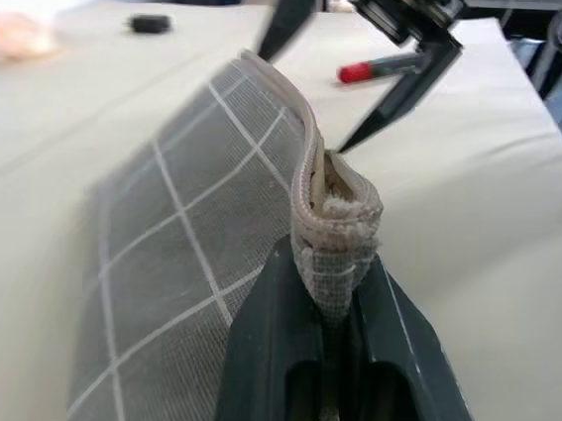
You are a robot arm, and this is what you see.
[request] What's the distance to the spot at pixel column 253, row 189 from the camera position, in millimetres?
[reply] 129 millimetres
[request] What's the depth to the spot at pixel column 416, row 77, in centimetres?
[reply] 21.1 centimetres
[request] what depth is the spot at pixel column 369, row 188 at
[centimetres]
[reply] 7.4 centimetres
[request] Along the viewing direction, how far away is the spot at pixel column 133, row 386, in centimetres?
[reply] 11.8 centimetres
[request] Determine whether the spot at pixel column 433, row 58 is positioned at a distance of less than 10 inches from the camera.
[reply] yes
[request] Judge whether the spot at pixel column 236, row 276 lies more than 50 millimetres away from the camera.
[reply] yes
